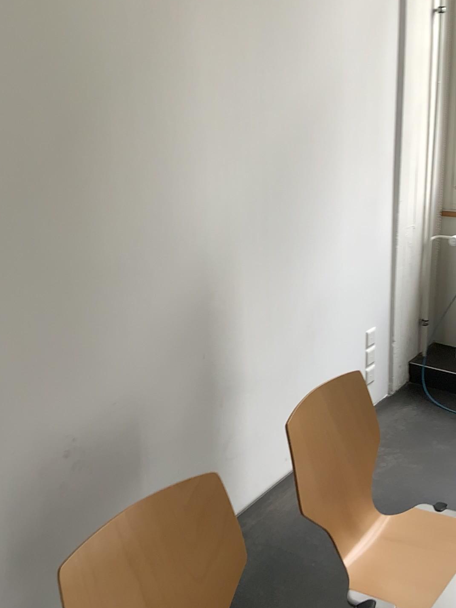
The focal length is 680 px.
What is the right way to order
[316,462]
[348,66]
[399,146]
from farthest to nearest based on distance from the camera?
[399,146] > [348,66] > [316,462]

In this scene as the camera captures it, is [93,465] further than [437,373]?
No

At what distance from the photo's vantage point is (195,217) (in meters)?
2.21

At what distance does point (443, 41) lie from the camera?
3358 mm

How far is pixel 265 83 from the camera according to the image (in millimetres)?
2350

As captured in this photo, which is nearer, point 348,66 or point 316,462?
point 316,462

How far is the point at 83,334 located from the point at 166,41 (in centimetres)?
88

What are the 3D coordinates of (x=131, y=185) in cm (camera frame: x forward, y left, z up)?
(197, 28, 34)

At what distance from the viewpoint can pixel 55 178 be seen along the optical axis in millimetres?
1762

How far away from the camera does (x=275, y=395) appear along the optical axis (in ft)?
9.05

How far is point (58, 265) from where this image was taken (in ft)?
5.97

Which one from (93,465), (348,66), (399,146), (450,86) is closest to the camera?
(93,465)

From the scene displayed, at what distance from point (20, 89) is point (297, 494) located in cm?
120

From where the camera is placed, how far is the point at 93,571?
4.17ft

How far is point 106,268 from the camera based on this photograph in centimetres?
195

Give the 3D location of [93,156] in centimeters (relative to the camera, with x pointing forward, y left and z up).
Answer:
(184, 37, 40)

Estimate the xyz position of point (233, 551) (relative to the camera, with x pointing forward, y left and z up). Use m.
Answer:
(1.52, -0.01, -0.55)

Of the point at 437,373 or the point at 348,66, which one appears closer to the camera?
the point at 348,66

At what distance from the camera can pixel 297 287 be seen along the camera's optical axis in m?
2.74

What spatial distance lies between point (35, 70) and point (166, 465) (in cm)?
132

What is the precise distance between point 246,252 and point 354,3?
1149 mm

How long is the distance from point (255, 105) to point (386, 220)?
3.77 feet

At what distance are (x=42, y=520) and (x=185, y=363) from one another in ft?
2.16
